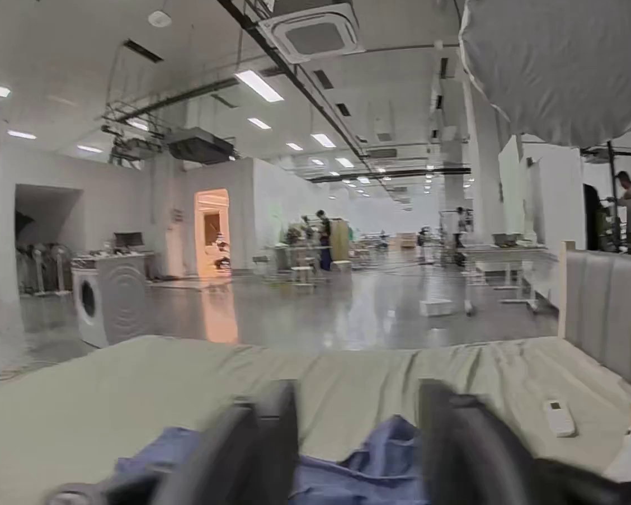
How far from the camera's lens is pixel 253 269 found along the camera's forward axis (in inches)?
305.59

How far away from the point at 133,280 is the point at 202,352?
6.537 feet

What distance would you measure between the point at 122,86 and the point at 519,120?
9138mm

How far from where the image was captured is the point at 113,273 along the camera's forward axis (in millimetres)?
2561

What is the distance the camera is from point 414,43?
5.79 meters

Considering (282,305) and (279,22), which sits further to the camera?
(282,305)

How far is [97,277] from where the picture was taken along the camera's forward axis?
2415 mm

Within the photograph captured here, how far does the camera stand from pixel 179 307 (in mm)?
4699

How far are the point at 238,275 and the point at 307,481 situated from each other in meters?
7.62

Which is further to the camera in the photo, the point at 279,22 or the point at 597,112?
the point at 279,22

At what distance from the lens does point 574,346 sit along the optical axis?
32.77 inches

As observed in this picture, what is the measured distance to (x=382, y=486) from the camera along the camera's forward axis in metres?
0.45

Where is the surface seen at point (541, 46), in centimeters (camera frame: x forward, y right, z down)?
(77.8, 78.3, -75.6)

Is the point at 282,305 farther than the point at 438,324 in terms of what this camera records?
Yes

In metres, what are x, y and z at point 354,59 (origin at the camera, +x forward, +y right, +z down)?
(6.634, 0.814, -4.601)

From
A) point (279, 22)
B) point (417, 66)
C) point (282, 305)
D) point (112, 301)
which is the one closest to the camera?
point (112, 301)

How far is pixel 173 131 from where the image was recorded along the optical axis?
7.58m

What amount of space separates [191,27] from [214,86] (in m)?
1.65

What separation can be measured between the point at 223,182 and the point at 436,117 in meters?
5.84

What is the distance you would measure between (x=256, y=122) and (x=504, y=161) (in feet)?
22.56

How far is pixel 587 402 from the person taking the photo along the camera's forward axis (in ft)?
1.70

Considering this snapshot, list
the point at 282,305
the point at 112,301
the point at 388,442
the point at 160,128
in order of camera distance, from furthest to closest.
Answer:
the point at 160,128 → the point at 282,305 → the point at 112,301 → the point at 388,442

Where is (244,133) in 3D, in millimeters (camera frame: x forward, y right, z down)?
(8585, -2103, -3370)
